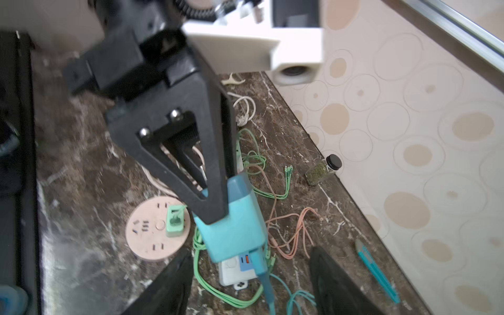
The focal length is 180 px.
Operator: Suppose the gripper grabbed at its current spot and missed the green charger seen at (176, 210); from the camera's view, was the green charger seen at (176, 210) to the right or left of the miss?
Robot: Left.
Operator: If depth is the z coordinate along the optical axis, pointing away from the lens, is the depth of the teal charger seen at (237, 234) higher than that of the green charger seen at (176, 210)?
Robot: No.
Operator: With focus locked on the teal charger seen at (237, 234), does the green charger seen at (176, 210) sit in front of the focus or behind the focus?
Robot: Behind the focus.
